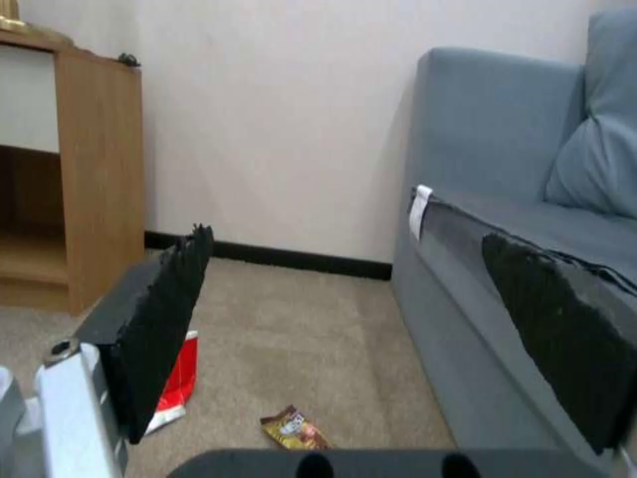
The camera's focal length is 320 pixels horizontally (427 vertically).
**Question:** Estimate the distance that separates point x=474, y=125 and the carton at x=178, y=384. (in cm)
**Answer:** 87.0

**Question:** For this image, determine the depth of the carton at x=178, y=384. (in cm)
**Answer:** 56.8

**Question:** What's the camera's distance to point x=455, y=111? (in cm)
**Answer:** 89.6

**Question:** Along the viewing direction, how far away is point x=539, y=182? (in cm)
**Answer:** 89.2

**Question:** Point x=159, y=184 closer than 210 cm to the lens? Reply YES or NO.
**Answer:** YES

